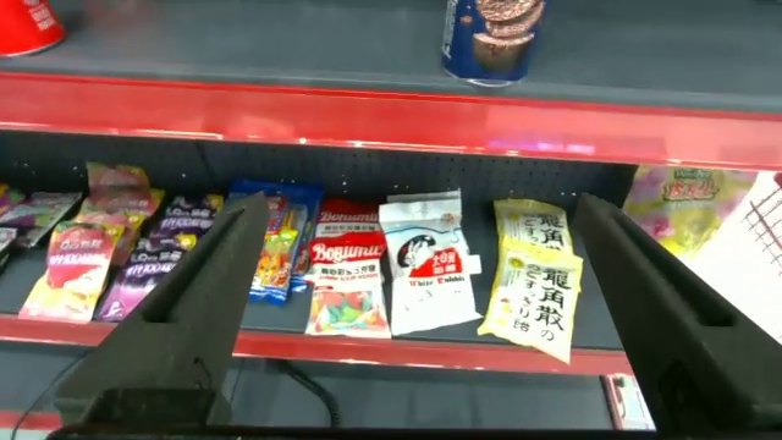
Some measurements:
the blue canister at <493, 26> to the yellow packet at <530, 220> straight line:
53.1 centimeters
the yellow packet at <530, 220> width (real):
12.7 centimeters
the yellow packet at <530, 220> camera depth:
73.6 centimeters
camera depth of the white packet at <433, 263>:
64.5 centimeters
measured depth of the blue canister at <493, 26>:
25.6 centimeters
